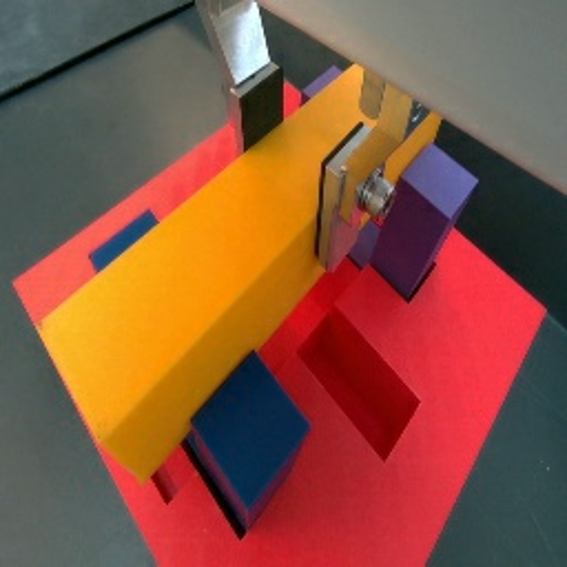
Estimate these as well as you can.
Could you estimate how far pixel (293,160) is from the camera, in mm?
approx. 134 mm
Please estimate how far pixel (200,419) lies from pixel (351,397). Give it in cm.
approx. 13.6 cm
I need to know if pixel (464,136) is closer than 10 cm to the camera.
no
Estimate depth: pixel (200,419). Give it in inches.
approx. 4.7 in
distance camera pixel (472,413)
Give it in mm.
approx. 184 mm
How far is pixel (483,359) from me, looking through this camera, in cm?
approx. 19.7 cm
